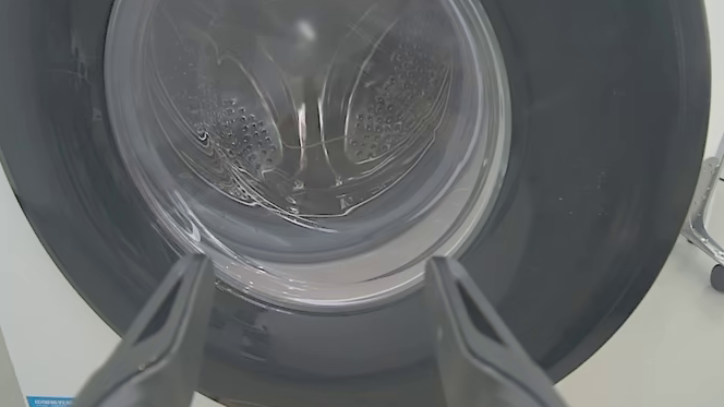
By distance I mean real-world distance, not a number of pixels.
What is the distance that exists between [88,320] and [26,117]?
197 mm

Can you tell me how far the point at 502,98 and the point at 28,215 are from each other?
371mm

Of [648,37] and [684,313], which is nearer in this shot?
[648,37]

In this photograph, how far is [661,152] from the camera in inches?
10.62

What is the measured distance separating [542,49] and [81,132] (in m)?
0.335

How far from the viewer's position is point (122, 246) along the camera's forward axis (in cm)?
43.0

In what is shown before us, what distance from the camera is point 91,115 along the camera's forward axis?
1.335 ft

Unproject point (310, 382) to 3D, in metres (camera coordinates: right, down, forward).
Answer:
(-0.036, 0.125, 0.371)

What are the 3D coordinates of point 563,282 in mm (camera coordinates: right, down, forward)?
(114, 45, 311)

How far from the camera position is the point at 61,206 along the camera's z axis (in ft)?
1.360

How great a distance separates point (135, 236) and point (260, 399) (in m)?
0.168

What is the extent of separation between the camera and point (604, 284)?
0.299m

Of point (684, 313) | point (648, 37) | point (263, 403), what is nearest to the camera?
point (648, 37)

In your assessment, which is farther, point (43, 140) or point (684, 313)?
point (684, 313)

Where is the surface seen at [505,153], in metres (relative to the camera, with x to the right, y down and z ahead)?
(0.084, -0.029, 0.323)

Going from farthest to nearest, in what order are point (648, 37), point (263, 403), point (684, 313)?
1. point (684, 313)
2. point (263, 403)
3. point (648, 37)

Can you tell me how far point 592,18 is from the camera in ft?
0.878

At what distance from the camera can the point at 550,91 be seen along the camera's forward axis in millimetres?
292

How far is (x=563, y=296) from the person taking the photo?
313mm

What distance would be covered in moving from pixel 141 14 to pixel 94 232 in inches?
6.93

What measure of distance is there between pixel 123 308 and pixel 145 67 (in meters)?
0.193

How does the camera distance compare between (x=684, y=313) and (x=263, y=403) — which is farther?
(x=684, y=313)

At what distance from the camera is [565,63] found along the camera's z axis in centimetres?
28.3
